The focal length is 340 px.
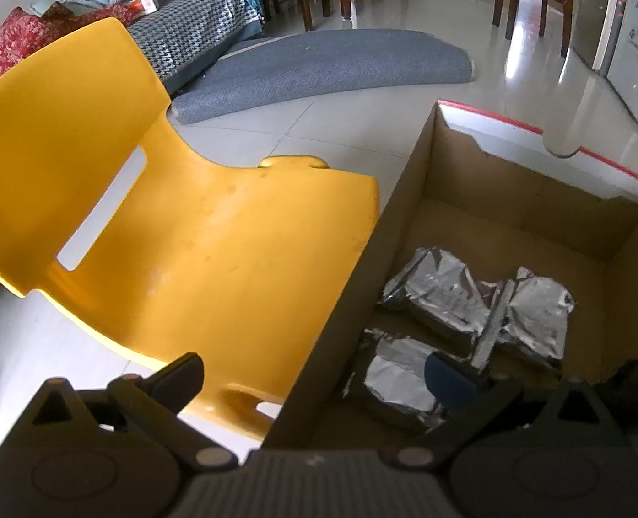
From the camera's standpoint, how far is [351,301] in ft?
0.613

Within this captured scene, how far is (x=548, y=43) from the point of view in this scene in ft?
4.631

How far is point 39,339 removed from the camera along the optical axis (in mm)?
582

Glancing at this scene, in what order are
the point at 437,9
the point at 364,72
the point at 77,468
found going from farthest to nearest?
the point at 437,9
the point at 364,72
the point at 77,468

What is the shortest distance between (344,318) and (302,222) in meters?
0.179

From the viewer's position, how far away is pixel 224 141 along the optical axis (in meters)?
0.885

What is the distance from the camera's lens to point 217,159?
0.839 m

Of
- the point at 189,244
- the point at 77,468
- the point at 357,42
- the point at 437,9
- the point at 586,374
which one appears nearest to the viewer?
the point at 77,468

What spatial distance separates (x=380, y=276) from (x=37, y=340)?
80.3 centimetres

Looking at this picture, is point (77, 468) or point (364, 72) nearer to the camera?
point (77, 468)

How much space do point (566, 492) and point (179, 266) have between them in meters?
0.362

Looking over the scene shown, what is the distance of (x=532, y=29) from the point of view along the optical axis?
1.566 metres

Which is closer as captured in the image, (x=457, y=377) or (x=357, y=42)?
(x=457, y=377)

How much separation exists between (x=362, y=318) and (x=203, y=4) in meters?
1.305

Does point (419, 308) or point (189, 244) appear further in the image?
point (189, 244)

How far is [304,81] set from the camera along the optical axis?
93.1cm

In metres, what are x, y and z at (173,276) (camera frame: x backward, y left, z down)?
(-0.334, 0.153, 0.018)

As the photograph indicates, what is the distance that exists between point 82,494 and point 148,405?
0.124ft

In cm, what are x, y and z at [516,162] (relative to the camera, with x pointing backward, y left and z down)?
(-26.1, -17.8, -8.9)

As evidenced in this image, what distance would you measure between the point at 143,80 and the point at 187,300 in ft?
0.819

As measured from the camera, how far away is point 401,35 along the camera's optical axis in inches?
42.04

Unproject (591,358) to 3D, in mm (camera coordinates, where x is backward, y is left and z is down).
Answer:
(-224, -247, 86)

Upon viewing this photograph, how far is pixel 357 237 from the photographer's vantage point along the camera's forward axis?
1.080 feet
